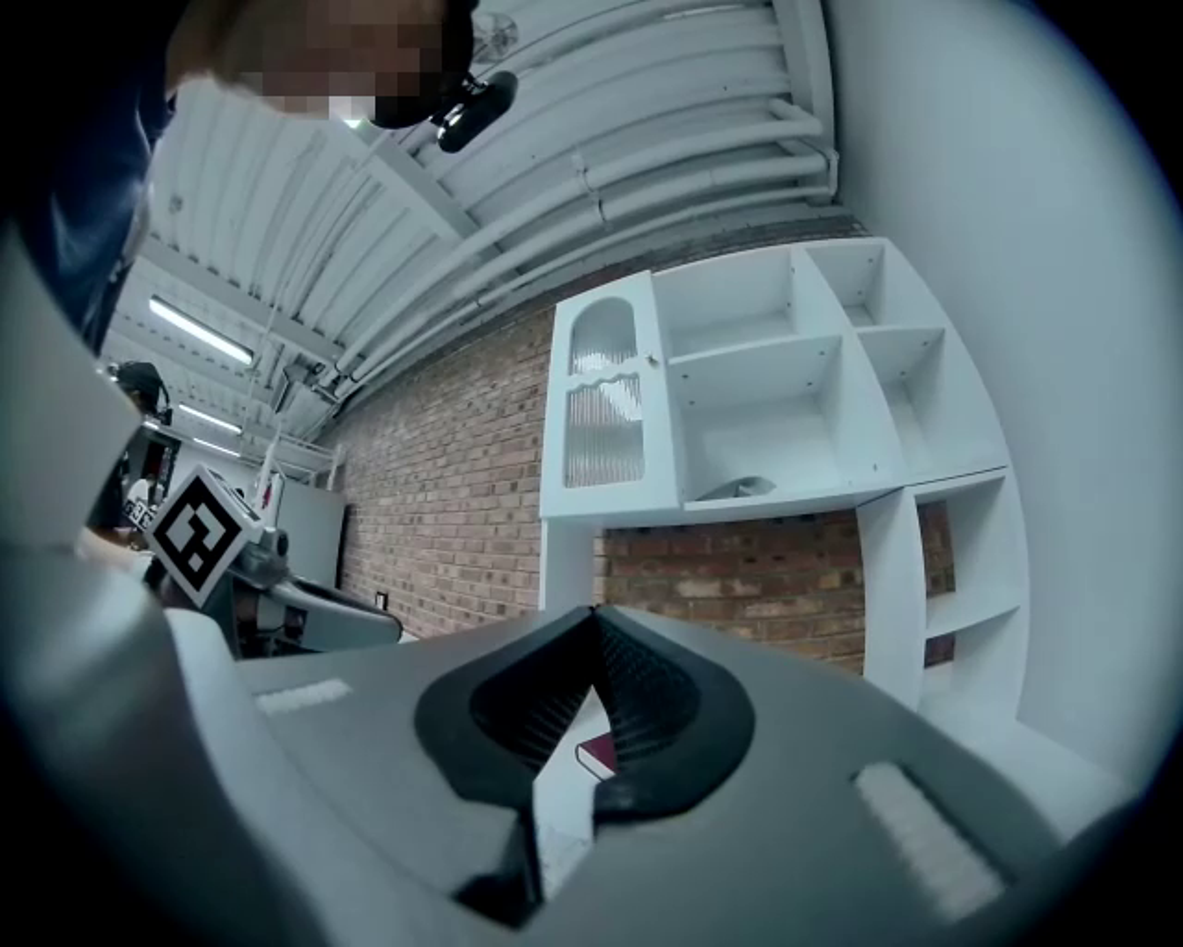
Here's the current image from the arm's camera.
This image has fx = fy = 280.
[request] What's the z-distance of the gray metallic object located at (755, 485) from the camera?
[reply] Approximately 20.6 inches
